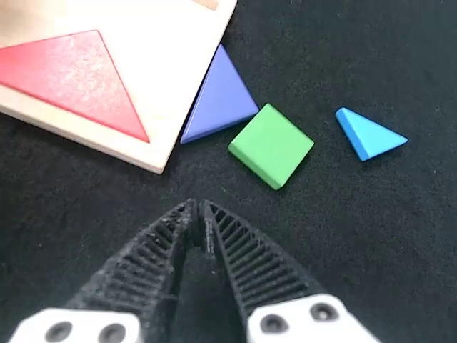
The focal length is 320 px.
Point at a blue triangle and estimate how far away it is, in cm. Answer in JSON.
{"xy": [367, 133], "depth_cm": 19.6}
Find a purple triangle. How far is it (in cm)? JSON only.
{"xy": [217, 99], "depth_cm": 17.6}
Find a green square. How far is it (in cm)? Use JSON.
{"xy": [271, 145], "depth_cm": 17.5}
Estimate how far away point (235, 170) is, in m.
0.17
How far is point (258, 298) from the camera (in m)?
0.09
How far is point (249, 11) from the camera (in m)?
0.21
